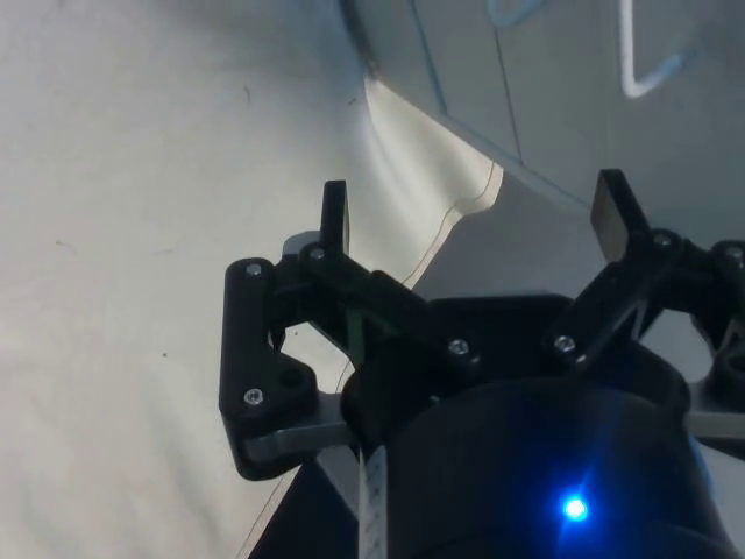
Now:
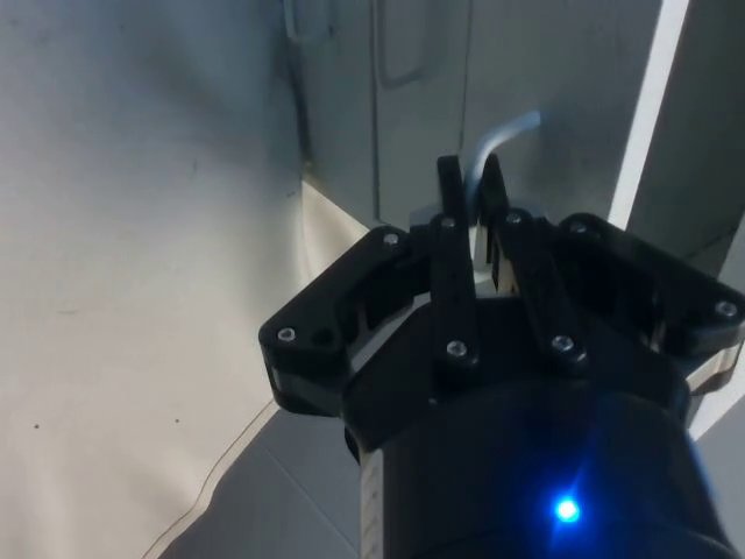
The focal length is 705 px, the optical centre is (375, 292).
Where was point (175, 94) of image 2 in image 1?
[205, 25]
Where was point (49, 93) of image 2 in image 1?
[81, 54]
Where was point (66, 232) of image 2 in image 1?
[139, 181]
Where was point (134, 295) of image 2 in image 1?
[220, 227]
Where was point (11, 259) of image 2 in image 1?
[95, 214]
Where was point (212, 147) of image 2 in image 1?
[258, 70]
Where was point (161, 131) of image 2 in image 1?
[201, 65]
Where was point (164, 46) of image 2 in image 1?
out of view
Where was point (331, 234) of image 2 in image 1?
[414, 128]
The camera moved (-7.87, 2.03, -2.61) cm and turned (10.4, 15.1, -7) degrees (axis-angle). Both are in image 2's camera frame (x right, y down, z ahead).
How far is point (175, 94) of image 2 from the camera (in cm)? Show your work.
Match in image 1: (205, 25)
Lens distortion: small
Without the rotation = (205, 25) rotated by (-10.4, -15.1, 7) degrees = (35, 115)
Disparity in x = 35 - 175 = -140 px
Pixels from centre = 35 - 375 = -340 px
Depth = (focal length * move right - pixels from centre * move ahead) / disparity = (705 * (-7.87) - (-340) * (-2.61)) / (-140) = (-5548.35 - 887.4) / (-140) = -6435.75 / (-140) = 46.0 cm
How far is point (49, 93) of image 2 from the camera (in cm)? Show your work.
Match in image 1: (81, 54)
Lens distortion: small
Without the rotation = (81, 54) rotated by (-10.4, -15.1, 7) degrees = (-117, 116)
Disparity in x = -117 - 49 = -166 px
Pixels from centre = -117 - 375 = -492 px
Depth = (focal length * move right - pixels from centre * move ahead) / disparity = (705 * (-7.87) - (-492) * (-2.61)) / (-166) = (-5548.35 - 1284.12) / (-166) = -6832.47 / (-166) = 41.2 cm
